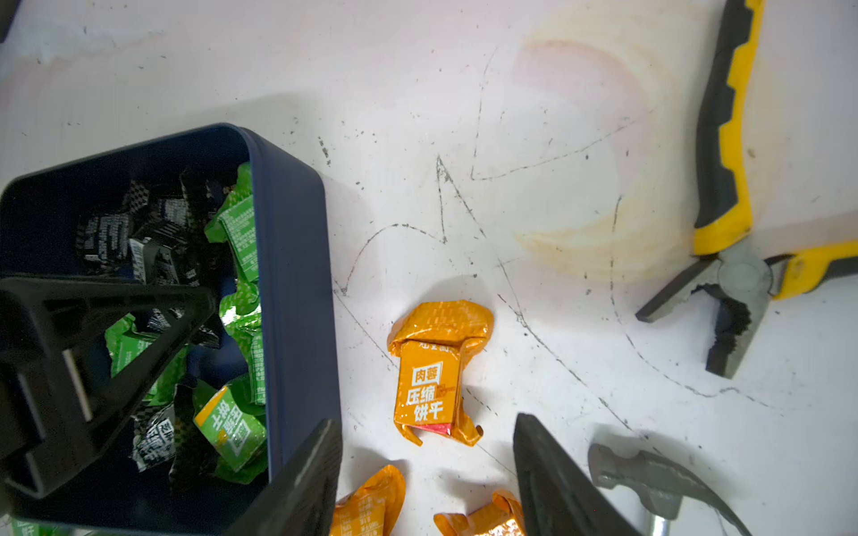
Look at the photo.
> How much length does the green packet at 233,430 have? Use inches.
1.7
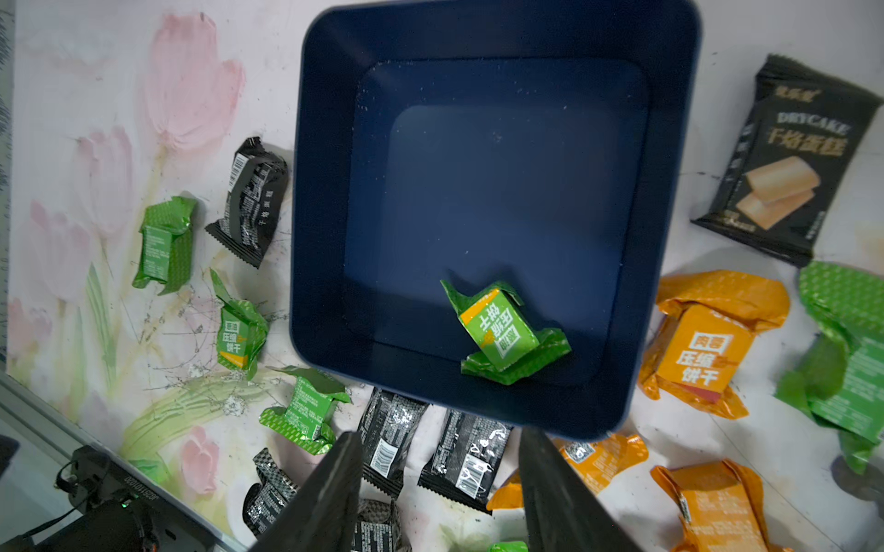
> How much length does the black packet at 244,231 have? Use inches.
3.1
